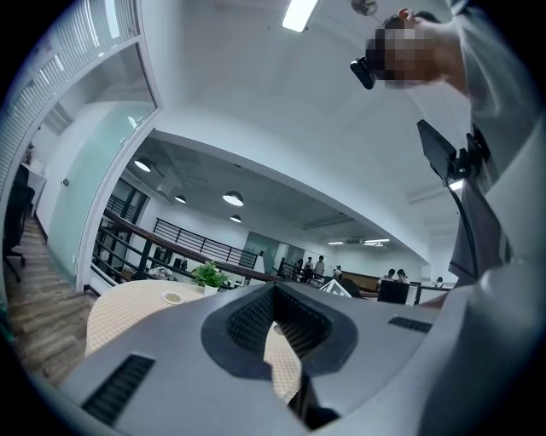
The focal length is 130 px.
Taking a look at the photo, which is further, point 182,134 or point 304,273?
point 304,273

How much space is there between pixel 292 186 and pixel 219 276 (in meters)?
1.333

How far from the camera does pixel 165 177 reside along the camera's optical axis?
357.0 cm

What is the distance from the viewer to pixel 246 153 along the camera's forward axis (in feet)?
4.630

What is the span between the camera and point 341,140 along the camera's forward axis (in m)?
2.127

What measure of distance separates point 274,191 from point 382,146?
3588 mm

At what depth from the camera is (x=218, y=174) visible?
4.591 metres

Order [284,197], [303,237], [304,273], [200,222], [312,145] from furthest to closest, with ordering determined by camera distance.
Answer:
[303,237]
[200,222]
[304,273]
[284,197]
[312,145]

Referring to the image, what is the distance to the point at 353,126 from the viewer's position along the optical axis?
1.886 metres

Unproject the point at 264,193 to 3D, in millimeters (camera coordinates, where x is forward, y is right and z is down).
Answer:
(5092, -340, -973)

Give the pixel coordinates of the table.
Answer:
(128,307)

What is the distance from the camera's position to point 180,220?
19.670 feet

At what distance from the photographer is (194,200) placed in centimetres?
627.2

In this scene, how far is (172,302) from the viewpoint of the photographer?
538mm

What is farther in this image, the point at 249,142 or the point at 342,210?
the point at 342,210

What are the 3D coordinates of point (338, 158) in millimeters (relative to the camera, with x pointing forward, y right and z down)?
(1930, 1098, -1003)

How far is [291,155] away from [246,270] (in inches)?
60.14

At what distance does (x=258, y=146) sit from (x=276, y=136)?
0.379 meters
